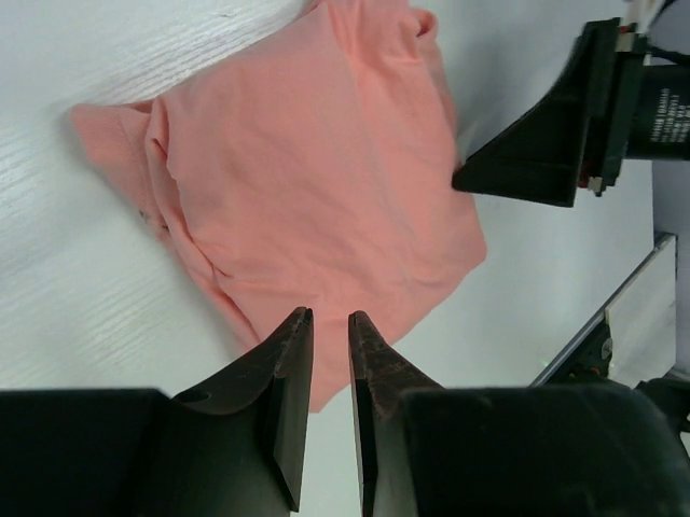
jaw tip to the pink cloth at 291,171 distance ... 111 mm
